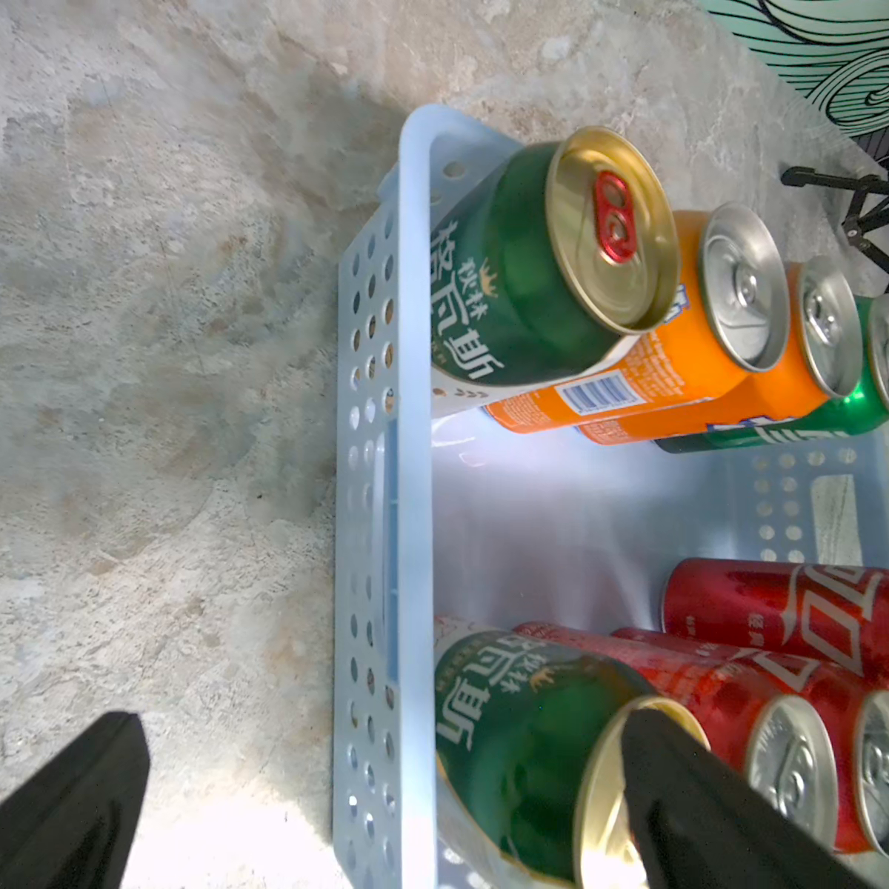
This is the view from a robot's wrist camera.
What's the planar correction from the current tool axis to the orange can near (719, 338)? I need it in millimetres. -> 108 to the right / 47 up
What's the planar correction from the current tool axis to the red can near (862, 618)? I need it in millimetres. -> 220 to the right / 77 down
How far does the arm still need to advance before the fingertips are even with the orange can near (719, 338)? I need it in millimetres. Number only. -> 94
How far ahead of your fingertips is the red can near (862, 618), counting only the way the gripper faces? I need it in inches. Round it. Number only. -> 4
